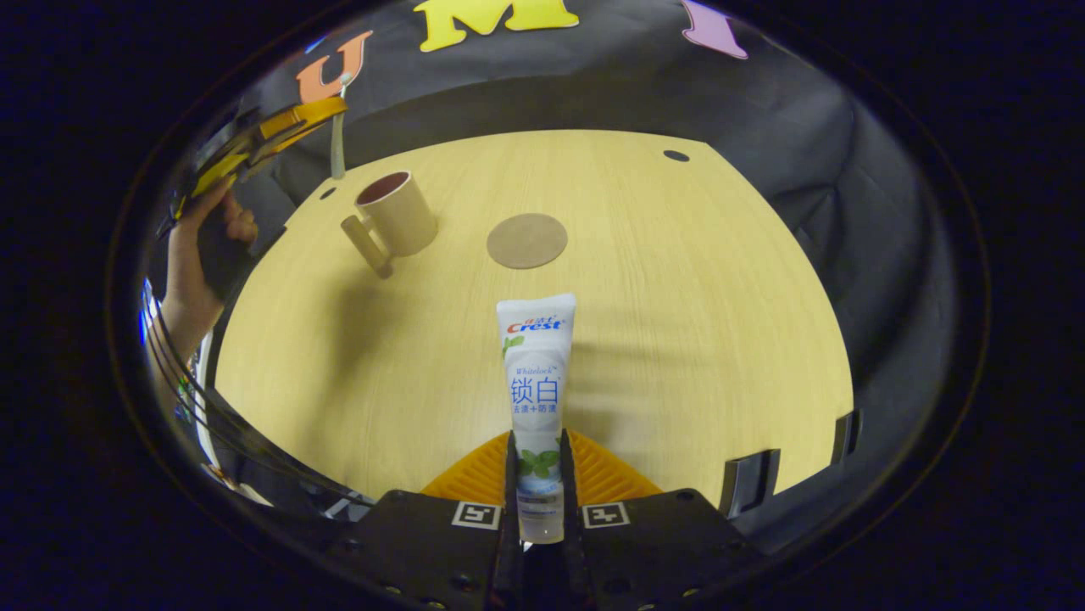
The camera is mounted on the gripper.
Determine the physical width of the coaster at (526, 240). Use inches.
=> about 3.5 inches
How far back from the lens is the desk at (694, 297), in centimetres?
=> about 23.5 centimetres
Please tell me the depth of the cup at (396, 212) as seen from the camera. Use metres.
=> about 0.244 metres
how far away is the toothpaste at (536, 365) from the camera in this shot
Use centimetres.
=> about 12.6 centimetres
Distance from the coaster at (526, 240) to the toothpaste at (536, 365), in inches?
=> about 7.9 inches
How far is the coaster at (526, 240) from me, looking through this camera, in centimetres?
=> about 28.8 centimetres
